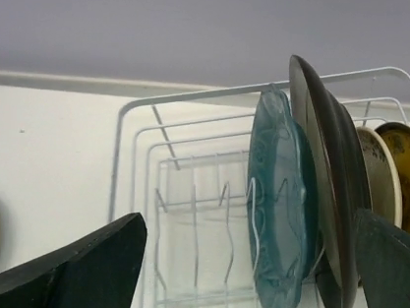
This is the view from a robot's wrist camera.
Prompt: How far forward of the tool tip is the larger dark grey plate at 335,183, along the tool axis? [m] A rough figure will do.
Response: I'd say 0.06 m.

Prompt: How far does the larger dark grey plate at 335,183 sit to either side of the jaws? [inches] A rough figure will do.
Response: From here, 2 in to the right.

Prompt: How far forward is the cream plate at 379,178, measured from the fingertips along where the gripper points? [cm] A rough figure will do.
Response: Still 12 cm.

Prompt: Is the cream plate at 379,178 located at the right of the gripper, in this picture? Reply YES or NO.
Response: YES

